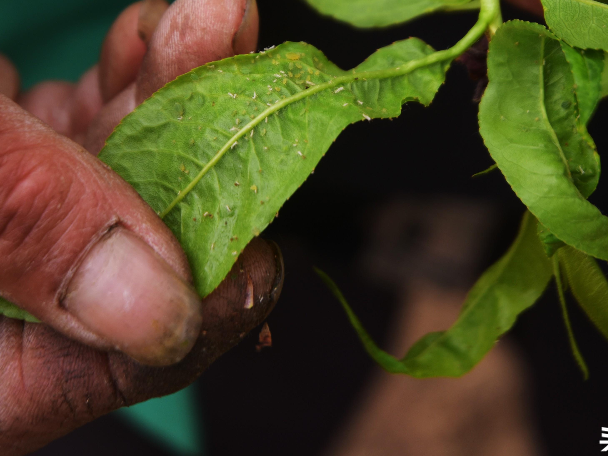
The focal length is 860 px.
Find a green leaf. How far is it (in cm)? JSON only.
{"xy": [255, 138], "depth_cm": 13.5}
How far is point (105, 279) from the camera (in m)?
0.124
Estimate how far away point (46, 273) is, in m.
0.123
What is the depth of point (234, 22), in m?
0.145
